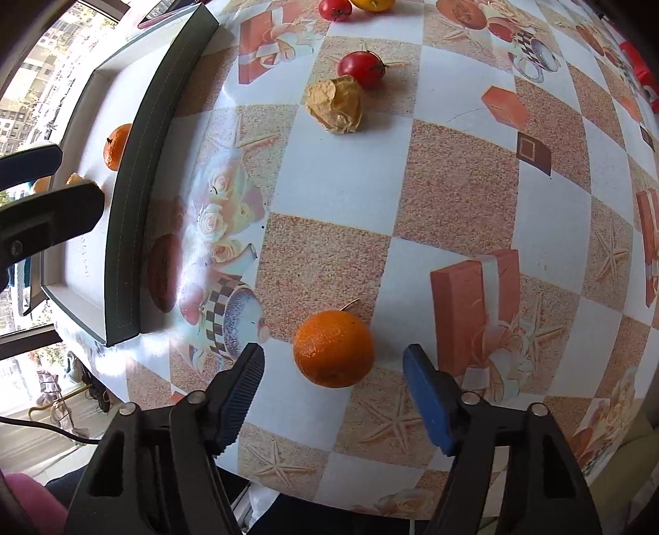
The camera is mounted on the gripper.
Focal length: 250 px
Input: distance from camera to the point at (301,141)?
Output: Roughly 153 mm
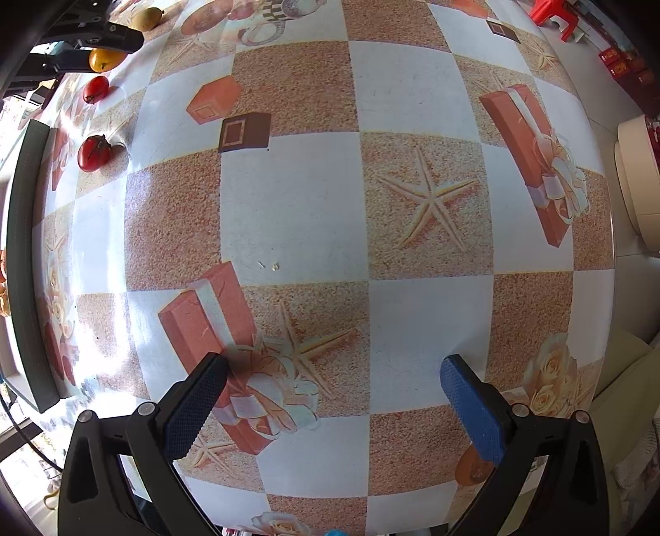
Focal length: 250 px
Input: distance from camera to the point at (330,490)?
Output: Roughly 133 mm
